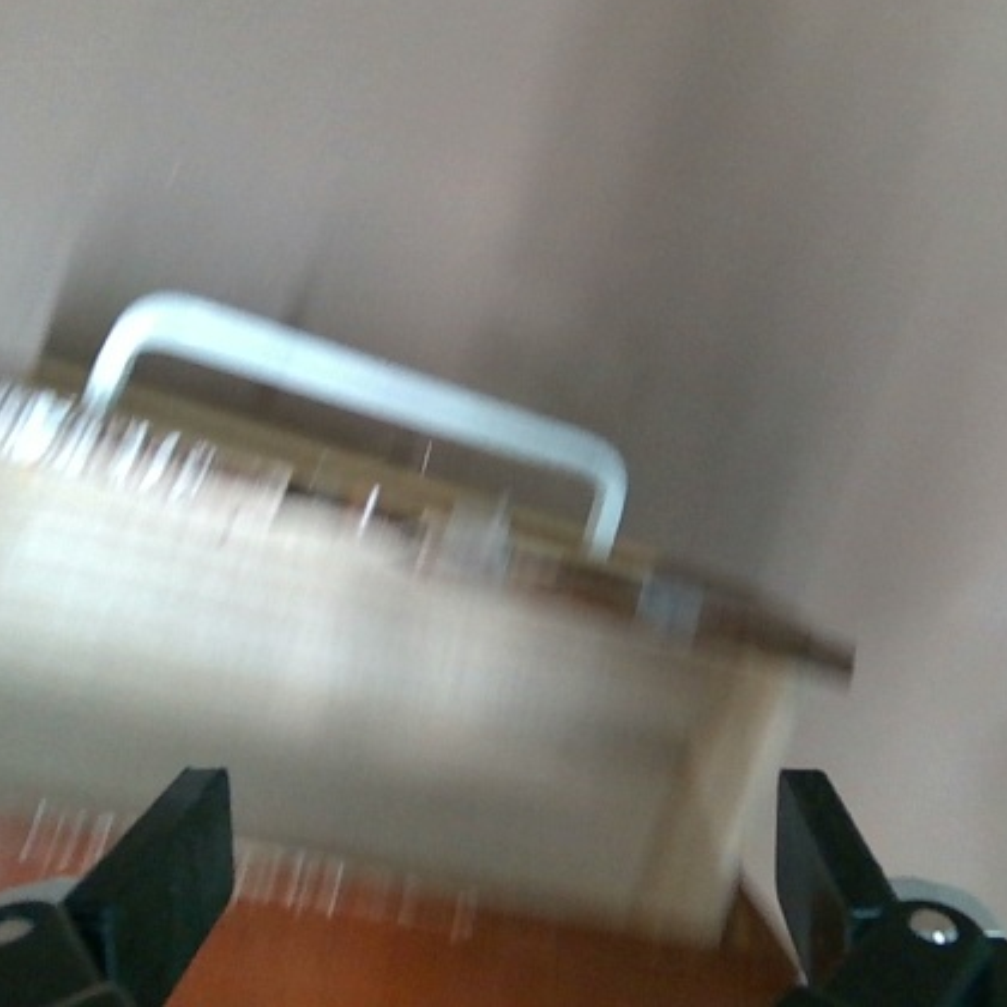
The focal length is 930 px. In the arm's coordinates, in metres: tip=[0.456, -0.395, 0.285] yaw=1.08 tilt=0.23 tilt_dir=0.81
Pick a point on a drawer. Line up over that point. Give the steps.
Drawer: at (296, 650)
Going straight down, the gripper lands at: (407, 485)
Offset right in the image ≈ -0.049 m
Offset up in the image ≈ -0.036 m
Image right, in the arm's axes = (cos(yaw), sin(yaw)) = (cos(1.08), sin(1.08)) = (0.471, 0.882)
Image up, in the arm's axes = (-sin(yaw), cos(yaw)) = (-0.882, 0.471)
Move = offset right * image right + offset up * image up = -0.049 * (0.471, 0.882) + (-0.036) * (-0.882, 0.471) = (0.009, -0.060) m
New position = tip + move = (0.456, -0.395) + (0.009, -0.060) = (0.465, -0.455) m
Length of the move = sqrt(0.009^2 + (-0.060)^2) = 0.061 m
Already lined up (within 0.02 m)? 0.061 >= 0.02, so no
